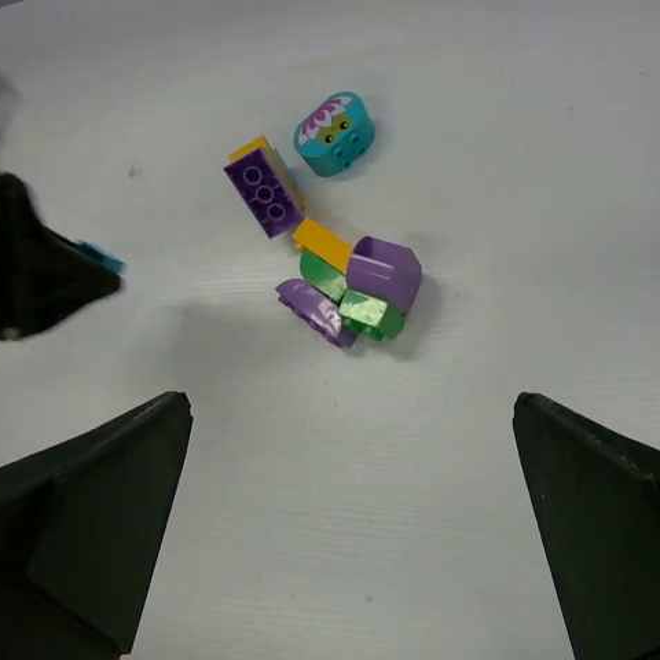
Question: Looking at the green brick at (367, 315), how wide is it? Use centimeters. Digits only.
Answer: 2.5

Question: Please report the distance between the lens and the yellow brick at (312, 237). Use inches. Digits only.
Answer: 15.5

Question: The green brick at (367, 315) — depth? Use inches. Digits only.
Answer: 13.7

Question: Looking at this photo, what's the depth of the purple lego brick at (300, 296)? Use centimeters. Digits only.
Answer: 38.5

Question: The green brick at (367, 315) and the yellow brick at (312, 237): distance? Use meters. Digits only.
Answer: 0.083

